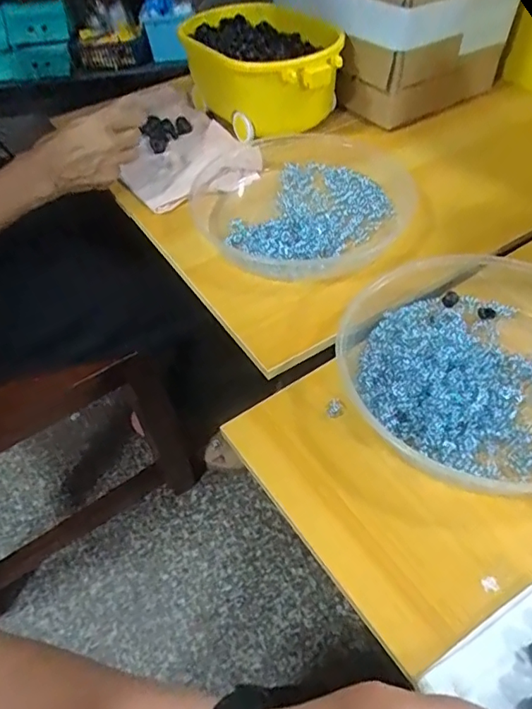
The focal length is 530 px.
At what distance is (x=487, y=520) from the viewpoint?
369mm

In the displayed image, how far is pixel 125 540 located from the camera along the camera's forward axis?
89.6 centimetres

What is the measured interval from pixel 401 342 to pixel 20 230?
396 millimetres

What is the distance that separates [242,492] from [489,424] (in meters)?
0.62

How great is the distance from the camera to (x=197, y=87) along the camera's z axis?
71.6 cm

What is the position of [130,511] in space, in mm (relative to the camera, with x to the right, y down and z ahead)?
(-233, 269, 911)

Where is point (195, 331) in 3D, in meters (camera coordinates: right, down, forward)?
(-0.091, -0.029, 0.680)

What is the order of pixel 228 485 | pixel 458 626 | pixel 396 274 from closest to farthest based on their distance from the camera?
pixel 458 626, pixel 396 274, pixel 228 485

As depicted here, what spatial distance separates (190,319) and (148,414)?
20.4 centimetres

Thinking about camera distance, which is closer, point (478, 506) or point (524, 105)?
point (478, 506)

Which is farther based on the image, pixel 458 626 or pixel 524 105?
pixel 524 105

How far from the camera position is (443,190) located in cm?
60.2

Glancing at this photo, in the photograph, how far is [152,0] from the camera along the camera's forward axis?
1.67m

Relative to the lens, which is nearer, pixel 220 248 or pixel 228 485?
pixel 220 248

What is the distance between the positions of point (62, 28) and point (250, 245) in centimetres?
173.9

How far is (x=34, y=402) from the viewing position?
0.62 m

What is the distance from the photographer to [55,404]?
2.085 feet

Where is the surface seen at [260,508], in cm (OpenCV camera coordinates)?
(-1.0, 26.7, 92.5)

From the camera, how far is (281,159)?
25.40 inches

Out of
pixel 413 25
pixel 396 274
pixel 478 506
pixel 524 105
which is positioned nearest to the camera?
pixel 478 506

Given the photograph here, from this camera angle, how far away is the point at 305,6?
68.3cm

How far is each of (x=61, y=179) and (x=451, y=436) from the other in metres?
0.45

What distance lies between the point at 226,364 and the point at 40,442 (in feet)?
1.55
